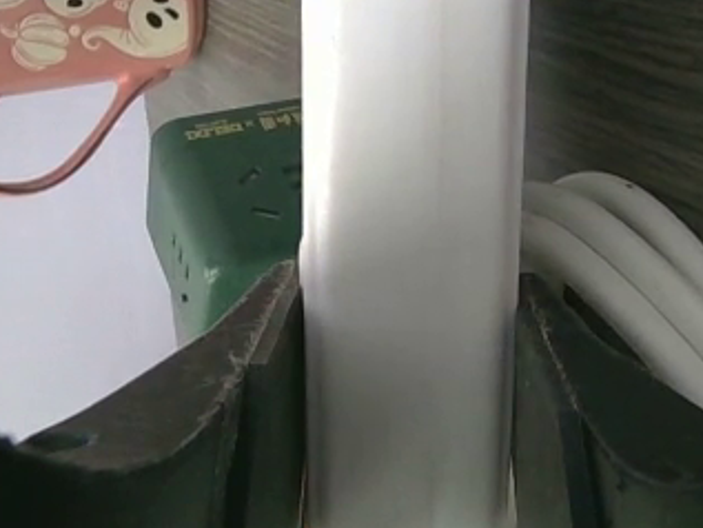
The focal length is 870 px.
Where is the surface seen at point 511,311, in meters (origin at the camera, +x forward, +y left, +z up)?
(0.121, -0.022, -0.007)

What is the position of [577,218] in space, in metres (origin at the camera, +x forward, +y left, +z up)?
(0.150, -0.040, 0.008)

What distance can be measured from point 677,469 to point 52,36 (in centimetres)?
33.0

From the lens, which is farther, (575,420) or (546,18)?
(546,18)

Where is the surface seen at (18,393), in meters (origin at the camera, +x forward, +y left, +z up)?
(0.642, 0.232, -0.089)

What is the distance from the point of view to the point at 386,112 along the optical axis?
11.1cm

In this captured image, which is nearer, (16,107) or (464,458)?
(464,458)

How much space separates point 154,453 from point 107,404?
0.066 feet

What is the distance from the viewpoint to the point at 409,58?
10.9cm

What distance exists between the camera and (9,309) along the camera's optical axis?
0.61 meters

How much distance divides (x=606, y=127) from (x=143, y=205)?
49.1 cm

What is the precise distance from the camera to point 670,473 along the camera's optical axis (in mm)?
64

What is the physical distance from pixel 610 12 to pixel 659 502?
0.12 meters

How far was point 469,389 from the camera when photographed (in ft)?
0.40

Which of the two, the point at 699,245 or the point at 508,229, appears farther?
the point at 699,245

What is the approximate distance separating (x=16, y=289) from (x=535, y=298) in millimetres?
543

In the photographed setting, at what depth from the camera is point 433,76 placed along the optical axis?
0.358ft

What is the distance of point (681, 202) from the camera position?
153 mm

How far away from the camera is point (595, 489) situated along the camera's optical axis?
0.235 ft

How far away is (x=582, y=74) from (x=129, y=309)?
529mm

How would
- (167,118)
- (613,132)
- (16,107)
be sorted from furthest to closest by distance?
1. (16,107)
2. (167,118)
3. (613,132)

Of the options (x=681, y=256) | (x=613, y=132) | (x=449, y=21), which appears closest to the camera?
(x=449, y=21)

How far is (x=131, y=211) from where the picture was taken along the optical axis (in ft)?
2.02
